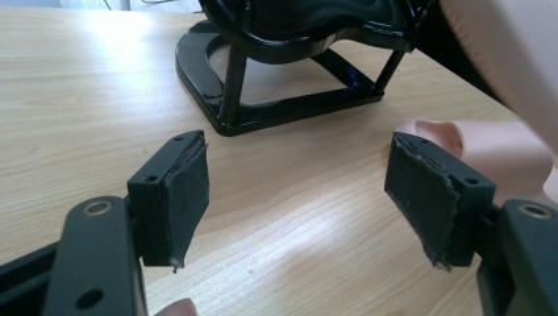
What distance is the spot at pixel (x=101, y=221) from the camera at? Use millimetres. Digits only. 66
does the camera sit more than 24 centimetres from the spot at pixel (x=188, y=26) Yes.
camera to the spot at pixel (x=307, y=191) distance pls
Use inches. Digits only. 10.4
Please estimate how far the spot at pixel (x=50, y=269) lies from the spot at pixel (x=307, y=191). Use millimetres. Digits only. 213
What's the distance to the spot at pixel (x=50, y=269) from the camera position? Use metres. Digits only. 0.065
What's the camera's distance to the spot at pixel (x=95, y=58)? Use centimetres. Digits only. 32.2
